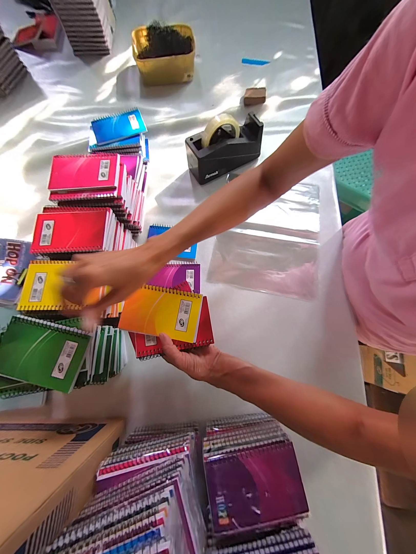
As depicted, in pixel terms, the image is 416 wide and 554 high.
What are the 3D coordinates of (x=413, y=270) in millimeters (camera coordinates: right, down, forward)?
(217, -6, 200)

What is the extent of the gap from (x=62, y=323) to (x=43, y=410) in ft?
0.83

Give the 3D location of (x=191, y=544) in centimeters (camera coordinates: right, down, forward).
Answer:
(-1.8, 29.4, 20.8)

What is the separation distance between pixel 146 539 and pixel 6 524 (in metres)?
0.13

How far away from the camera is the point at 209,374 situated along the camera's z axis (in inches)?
12.29

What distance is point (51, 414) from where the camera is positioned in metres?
0.39

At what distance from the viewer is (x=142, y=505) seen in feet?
0.66

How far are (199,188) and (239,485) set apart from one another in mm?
650

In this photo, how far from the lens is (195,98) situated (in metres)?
0.67

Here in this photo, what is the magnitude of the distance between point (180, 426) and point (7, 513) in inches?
9.79

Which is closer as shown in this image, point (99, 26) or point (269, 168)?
point (269, 168)

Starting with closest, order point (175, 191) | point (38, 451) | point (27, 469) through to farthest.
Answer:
point (27, 469), point (38, 451), point (175, 191)

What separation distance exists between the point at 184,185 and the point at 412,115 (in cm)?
46.9

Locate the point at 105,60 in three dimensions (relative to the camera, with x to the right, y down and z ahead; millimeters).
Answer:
(-377, -799, 697)

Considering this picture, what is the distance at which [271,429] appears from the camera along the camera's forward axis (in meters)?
0.31

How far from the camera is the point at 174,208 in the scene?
519mm

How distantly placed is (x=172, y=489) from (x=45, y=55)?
128.0cm

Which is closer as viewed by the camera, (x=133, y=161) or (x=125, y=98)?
(x=133, y=161)

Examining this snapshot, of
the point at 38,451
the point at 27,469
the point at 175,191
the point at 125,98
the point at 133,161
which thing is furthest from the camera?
the point at 125,98

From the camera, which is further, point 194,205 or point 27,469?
point 194,205

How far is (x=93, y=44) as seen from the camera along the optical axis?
2.218 ft

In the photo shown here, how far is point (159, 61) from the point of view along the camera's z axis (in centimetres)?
60.0

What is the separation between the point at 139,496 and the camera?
0.713ft
